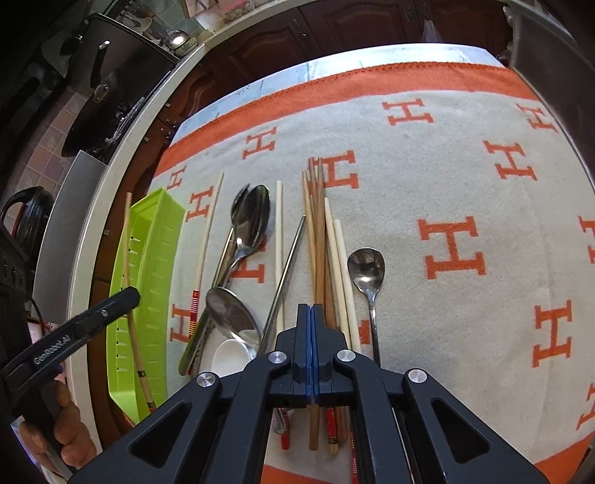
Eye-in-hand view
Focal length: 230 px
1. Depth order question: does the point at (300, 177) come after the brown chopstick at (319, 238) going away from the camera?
yes
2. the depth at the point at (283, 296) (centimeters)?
The point at (283, 296) sits about 18.0 cm away.
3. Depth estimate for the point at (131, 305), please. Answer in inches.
The depth is 5.9 in.
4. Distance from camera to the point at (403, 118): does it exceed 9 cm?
yes
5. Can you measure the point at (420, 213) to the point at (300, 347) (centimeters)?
Roughly 13.1 cm.
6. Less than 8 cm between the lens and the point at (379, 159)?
no
